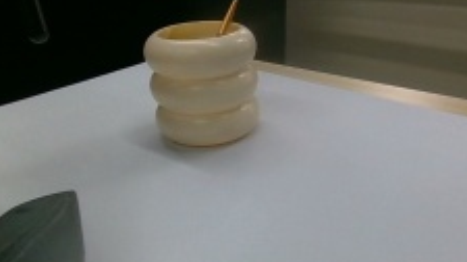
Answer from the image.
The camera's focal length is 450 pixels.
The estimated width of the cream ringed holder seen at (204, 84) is 3.8 in.
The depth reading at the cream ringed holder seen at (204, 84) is 15.4 in.
